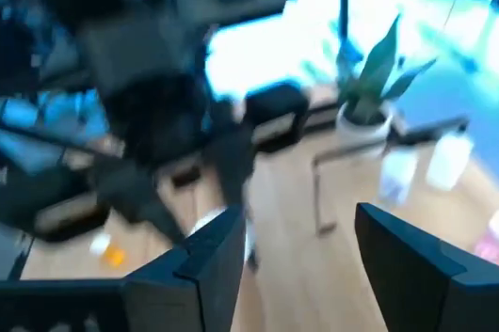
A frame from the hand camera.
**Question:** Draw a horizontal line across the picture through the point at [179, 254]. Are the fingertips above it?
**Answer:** Yes.

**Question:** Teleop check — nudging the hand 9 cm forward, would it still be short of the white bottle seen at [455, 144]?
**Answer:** Yes.

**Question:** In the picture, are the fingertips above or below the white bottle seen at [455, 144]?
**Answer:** Below.

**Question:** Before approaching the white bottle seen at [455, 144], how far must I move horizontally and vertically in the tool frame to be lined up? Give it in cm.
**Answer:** right 18, down 4

